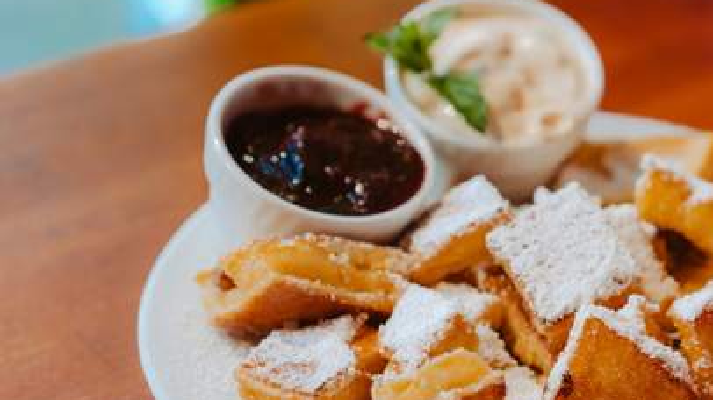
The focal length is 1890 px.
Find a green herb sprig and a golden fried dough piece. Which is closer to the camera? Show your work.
Green herb sprig: pixel (420, 64), depth ≈ 71.9 cm
Golden fried dough piece: pixel (301, 281), depth ≈ 60.8 cm
Depths: 60.8 < 71.9
Closer to the camera: golden fried dough piece
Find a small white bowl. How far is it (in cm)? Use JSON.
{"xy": [276, 211], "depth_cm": 63.3}
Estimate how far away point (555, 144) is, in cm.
71.7
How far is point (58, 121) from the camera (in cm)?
79.7
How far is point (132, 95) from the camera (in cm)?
82.3
